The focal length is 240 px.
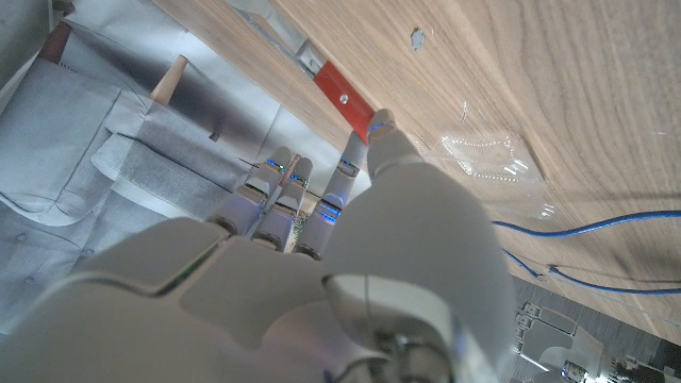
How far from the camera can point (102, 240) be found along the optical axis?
0.535 metres

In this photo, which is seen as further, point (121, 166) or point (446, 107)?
point (121, 166)

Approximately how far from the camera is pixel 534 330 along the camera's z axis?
1.334 ft

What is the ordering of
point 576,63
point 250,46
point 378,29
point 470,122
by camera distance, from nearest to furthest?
1. point 576,63
2. point 378,29
3. point 470,122
4. point 250,46

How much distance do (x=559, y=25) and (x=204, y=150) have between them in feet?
2.168

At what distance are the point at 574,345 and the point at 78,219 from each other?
0.958m

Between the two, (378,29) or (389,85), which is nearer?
(378,29)

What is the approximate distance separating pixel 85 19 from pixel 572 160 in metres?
0.867

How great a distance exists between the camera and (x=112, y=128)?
20.25 inches

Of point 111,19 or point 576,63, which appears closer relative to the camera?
point 576,63

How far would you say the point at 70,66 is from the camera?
486 millimetres

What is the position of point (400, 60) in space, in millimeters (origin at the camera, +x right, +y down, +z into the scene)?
(66, -145, 267)

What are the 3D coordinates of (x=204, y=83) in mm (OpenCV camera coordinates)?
(-337, -264, 585)

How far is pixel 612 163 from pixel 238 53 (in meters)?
0.604

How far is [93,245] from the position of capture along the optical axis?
0.529 meters

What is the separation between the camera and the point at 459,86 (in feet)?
0.834

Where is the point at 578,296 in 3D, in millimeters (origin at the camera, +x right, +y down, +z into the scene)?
(718, 272, 719)

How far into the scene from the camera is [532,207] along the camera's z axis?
0.397 metres

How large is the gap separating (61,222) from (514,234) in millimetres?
988

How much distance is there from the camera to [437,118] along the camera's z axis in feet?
1.065

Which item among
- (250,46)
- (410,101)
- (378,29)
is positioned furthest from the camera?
(250,46)

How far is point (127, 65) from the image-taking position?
1.733ft

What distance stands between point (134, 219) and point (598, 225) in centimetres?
83.3
